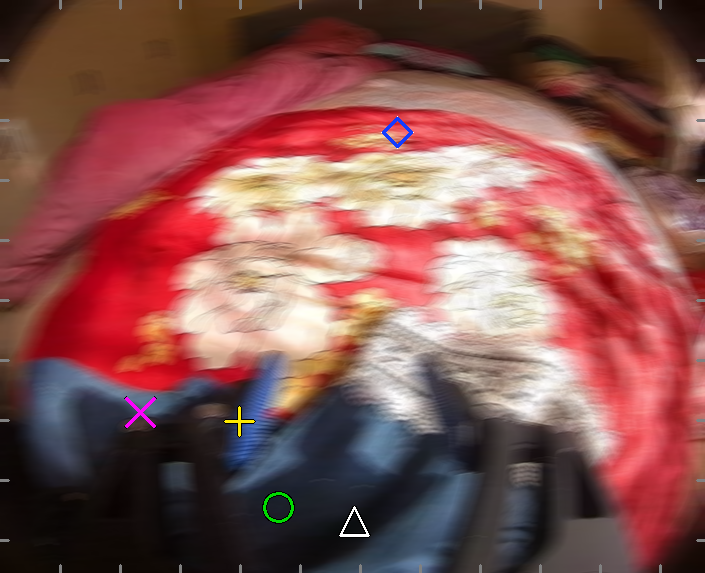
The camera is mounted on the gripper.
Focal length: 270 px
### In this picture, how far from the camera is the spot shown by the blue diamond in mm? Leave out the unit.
377

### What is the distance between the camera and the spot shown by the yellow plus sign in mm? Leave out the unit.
72

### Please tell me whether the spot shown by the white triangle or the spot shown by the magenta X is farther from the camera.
spot shown by the magenta X

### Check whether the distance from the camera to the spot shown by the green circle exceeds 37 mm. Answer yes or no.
yes

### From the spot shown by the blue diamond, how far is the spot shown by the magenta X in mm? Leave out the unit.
472

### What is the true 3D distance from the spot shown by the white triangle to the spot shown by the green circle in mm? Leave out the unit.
35

